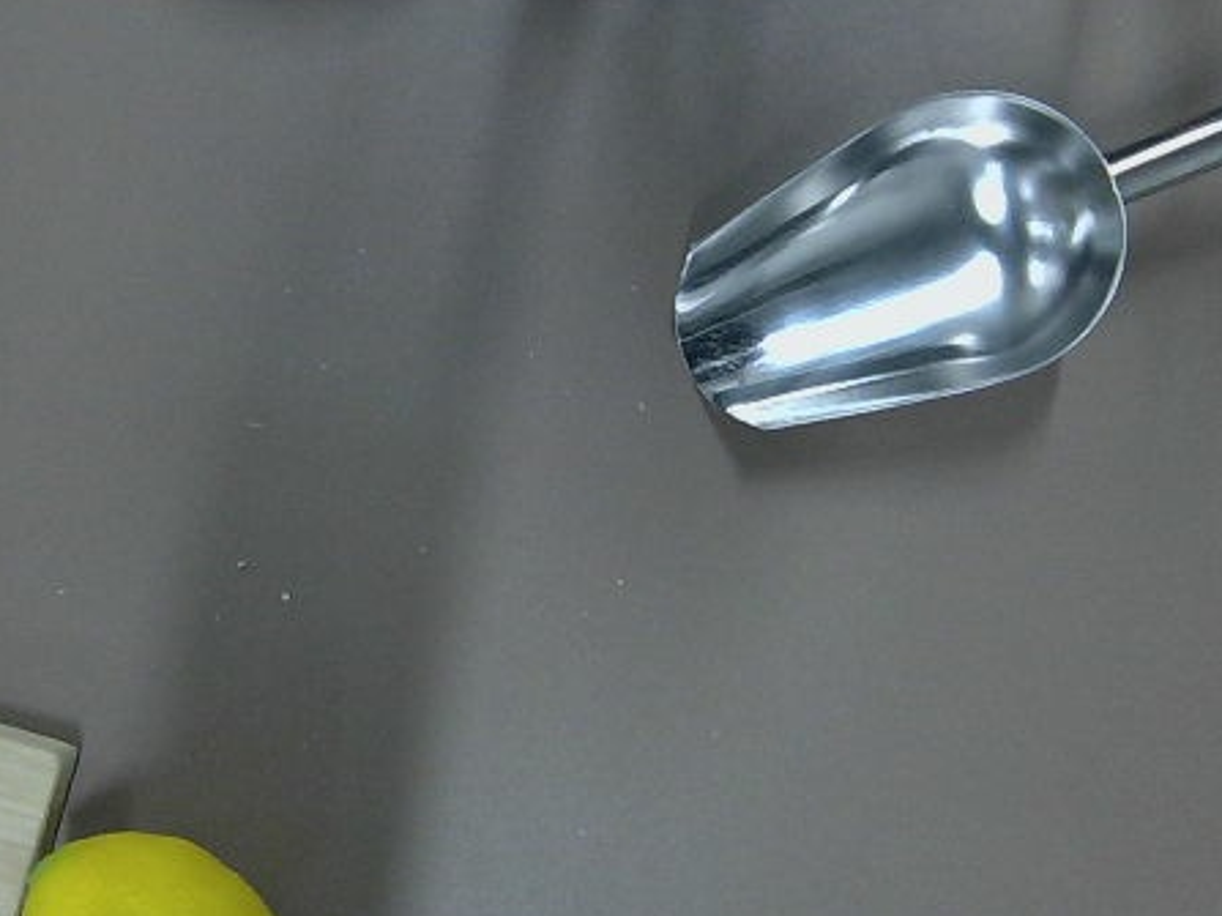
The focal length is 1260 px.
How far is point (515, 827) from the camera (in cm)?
43.7
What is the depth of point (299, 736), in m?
0.441
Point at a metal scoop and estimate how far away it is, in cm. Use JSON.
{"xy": [941, 258], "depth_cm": 42.9}
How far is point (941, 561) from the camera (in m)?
0.443
